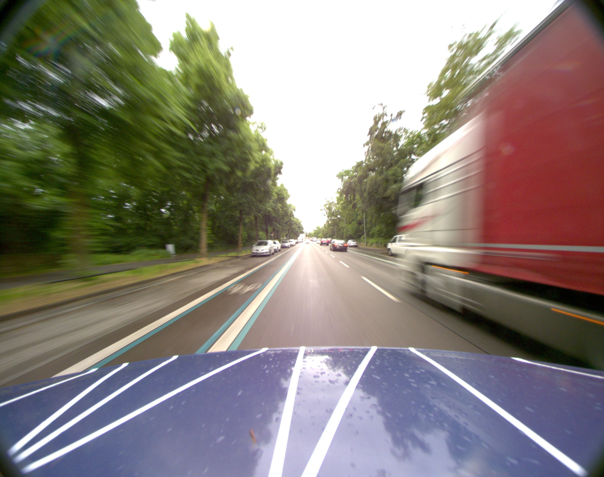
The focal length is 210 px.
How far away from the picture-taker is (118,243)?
17856 mm

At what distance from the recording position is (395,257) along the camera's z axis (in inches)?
724

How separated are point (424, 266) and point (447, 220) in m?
1.26

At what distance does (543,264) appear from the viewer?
241 cm

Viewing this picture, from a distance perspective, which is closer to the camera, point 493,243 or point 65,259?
point 493,243

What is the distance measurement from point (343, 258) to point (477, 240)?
1380cm

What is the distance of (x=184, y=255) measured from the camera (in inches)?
847

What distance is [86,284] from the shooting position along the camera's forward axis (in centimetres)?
661

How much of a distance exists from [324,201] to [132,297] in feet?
235

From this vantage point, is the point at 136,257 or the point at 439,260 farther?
the point at 136,257

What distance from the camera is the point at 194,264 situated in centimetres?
1248

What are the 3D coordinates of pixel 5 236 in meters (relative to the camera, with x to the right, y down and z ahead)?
(-12.44, -0.20, 8.87)

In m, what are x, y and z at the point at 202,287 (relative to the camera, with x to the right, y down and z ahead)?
(-3.77, 1.74, 7.95)

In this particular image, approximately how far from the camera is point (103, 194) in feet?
22.2

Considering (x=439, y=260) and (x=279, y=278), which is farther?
(x=279, y=278)

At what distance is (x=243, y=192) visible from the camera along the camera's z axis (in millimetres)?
21704

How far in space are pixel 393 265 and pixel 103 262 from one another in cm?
1776

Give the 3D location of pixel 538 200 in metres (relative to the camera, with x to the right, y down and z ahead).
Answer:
(3.27, -0.56, 2.95)

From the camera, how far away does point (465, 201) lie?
3.61m

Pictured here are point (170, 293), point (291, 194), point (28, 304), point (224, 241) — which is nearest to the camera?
point (28, 304)

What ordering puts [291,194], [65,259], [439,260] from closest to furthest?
[439,260]
[65,259]
[291,194]

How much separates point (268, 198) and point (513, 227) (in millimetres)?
20039

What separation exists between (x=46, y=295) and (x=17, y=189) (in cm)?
695
